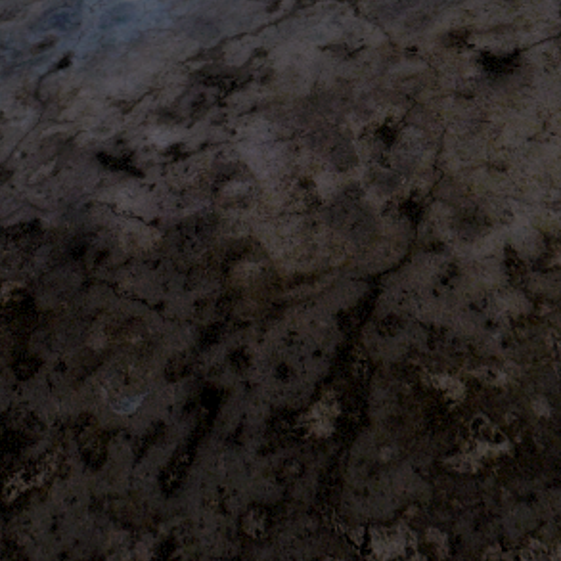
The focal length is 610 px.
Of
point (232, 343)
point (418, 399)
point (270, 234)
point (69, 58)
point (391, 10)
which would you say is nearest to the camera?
point (418, 399)

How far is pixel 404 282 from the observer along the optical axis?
150 centimetres

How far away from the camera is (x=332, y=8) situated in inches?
82.1

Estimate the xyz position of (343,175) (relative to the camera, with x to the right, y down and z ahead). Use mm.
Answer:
(185, -296, 1716)

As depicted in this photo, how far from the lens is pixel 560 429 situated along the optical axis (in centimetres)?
123

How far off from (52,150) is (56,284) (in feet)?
1.76

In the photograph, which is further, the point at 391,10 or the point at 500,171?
the point at 391,10

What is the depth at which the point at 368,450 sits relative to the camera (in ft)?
4.34

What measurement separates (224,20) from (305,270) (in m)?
1.12

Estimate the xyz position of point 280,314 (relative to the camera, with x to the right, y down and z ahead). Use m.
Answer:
(0.01, 0.09, 1.55)

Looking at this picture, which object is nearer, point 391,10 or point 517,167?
point 517,167

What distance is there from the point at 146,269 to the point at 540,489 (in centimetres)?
114

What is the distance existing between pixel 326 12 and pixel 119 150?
0.84 meters

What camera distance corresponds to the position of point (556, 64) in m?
1.71

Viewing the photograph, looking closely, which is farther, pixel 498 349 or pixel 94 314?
pixel 94 314

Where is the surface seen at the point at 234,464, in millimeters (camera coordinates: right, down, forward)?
(-97, 414, 1391)

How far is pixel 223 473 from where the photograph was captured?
1388mm

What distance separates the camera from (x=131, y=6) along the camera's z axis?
2.39 metres

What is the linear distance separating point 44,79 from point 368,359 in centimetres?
163

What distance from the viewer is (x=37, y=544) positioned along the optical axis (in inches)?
56.1

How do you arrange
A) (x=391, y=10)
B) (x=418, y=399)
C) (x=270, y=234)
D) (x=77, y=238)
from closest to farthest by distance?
(x=418, y=399)
(x=270, y=234)
(x=77, y=238)
(x=391, y=10)

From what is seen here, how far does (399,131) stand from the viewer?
68.6 inches

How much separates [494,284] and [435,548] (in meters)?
0.61
